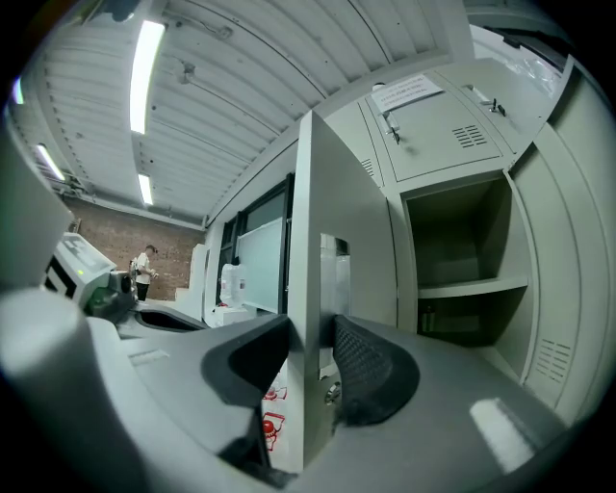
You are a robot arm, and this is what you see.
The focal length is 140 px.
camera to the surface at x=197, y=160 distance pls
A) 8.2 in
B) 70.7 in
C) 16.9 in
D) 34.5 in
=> B
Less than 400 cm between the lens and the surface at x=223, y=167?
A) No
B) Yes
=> B
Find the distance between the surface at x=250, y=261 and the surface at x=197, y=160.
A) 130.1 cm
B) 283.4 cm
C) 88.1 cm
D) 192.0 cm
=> D
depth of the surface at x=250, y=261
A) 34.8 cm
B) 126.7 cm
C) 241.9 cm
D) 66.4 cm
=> C
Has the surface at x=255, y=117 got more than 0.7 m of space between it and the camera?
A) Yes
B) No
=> A
